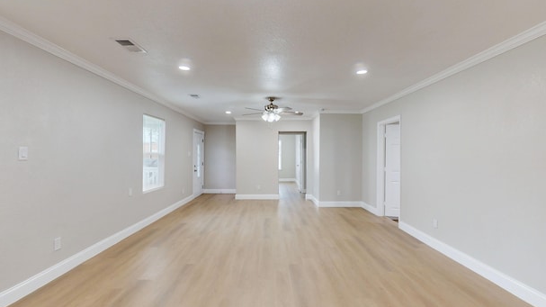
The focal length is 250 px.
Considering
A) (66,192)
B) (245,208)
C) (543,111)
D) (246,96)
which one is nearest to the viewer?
(543,111)

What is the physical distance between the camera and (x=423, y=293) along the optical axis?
2464mm

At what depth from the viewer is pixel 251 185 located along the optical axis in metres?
7.61

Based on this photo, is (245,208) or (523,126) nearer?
(523,126)

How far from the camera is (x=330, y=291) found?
2.49 m

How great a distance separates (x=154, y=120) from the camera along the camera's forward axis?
523 centimetres

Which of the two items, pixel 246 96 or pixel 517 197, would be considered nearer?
pixel 517 197

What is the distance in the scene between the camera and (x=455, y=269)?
9.74ft

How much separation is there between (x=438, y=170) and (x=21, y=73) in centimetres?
499

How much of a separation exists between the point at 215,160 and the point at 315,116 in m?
3.80

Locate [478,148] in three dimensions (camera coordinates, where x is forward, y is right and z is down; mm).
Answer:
(2916, 2392, -63)

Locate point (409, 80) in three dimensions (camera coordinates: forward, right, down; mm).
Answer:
(3755, 2053, -1095)

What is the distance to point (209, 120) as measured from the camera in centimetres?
812

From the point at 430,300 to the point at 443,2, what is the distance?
2.55 metres

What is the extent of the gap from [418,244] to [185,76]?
429 cm

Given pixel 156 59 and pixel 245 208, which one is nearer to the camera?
pixel 156 59

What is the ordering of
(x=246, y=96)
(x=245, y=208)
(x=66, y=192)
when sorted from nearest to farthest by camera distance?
(x=66, y=192) → (x=246, y=96) → (x=245, y=208)

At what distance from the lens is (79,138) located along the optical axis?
307cm

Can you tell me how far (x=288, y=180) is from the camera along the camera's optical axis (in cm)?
1230

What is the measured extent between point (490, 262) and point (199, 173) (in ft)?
24.1

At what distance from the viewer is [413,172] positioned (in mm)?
4208

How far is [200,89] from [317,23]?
2.70 metres

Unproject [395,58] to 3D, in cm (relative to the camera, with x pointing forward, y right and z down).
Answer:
(289, 141, -110)
